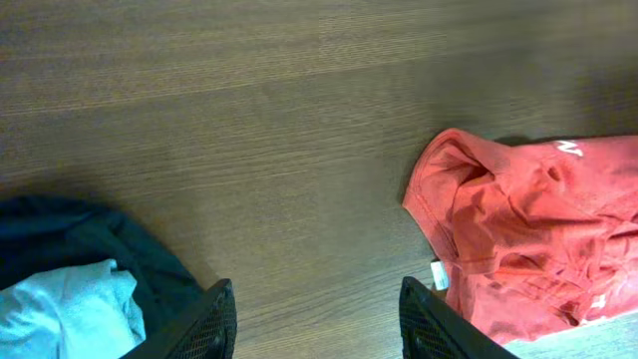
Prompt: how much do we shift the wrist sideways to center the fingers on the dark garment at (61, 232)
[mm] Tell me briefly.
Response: I'd say 222 millimetres left.

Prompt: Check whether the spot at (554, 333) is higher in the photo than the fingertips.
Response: No.

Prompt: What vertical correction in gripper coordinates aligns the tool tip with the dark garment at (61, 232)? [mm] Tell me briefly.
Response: Move the gripper 89 millimetres down.

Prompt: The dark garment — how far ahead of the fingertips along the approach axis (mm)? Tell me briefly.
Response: The dark garment is 155 millimetres ahead.

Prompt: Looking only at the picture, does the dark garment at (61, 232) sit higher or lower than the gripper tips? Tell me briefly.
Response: In the picture, the dark garment at (61, 232) appears higher than the gripper tips.

